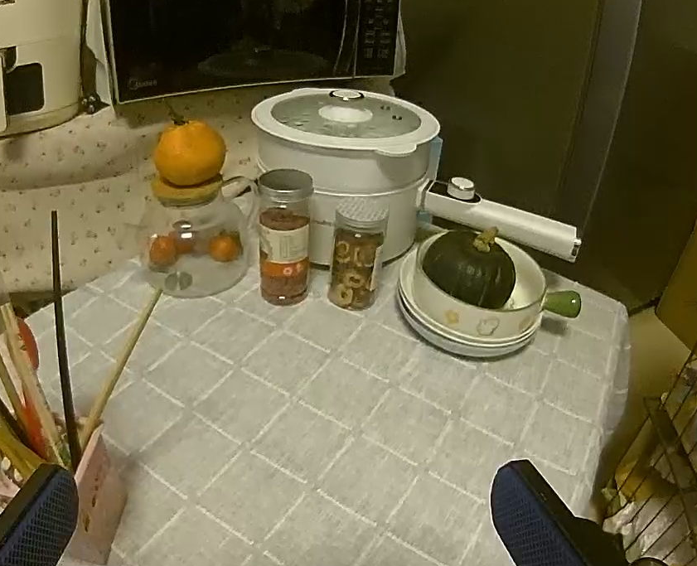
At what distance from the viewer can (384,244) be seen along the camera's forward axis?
625 millimetres

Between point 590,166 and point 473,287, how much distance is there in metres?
0.363

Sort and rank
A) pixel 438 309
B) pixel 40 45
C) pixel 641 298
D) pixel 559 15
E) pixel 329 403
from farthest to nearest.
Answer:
pixel 641 298
pixel 559 15
pixel 40 45
pixel 438 309
pixel 329 403

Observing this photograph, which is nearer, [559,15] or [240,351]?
[240,351]

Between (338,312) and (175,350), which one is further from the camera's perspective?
(338,312)

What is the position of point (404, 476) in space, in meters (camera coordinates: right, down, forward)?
(0.051, 0.165, 0.418)

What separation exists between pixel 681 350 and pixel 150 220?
3.682 ft

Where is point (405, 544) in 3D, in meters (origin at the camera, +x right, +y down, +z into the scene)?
(0.050, 0.204, 0.365)

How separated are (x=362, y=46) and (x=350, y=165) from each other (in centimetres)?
31.7

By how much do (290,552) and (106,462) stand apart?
15.5cm

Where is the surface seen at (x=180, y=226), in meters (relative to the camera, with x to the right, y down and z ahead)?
(-0.187, -0.065, 0.549)

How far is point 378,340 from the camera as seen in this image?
55.3 centimetres

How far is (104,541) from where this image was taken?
1.029 feet

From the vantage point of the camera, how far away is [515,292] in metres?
0.540

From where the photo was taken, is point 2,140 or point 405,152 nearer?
point 405,152

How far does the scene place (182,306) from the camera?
56.7 centimetres

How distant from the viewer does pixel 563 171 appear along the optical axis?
2.468ft

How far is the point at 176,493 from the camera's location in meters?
0.377

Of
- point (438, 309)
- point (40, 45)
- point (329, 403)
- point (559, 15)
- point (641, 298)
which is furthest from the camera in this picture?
point (641, 298)

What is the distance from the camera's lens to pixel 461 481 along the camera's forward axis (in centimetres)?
41.6

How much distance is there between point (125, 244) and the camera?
0.761 metres

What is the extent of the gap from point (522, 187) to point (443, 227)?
0.209 metres

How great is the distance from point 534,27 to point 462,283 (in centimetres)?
49.9
